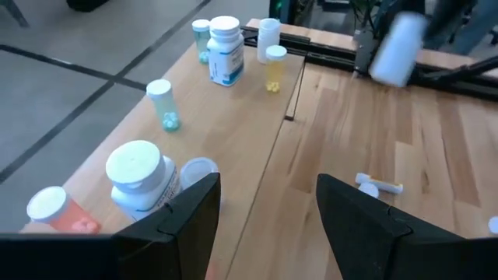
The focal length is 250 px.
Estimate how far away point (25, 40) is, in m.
2.30
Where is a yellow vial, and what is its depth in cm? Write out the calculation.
Pixel: (275, 50)
Edge pixels: (276, 45), (276, 92)
Size in the image = 92 - 45 = 47 px
Physical size ≈ 6.5 cm
Depth = focal length * physical size / size in the image = 250 * 6.5 / 47 = 34.6 cm
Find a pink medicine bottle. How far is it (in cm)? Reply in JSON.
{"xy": [52, 209], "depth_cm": 18.5}
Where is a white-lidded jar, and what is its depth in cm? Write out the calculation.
Pixel: (226, 43)
Edge pixels: (225, 15), (225, 85)
Size in the image = 85 - 15 = 70 px
Physical size ≈ 9.2 cm
Depth = focal length * physical size / size in the image = 250 * 9.2 / 70 = 32.9 cm
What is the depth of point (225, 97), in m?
0.35
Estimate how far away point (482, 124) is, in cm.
52.6
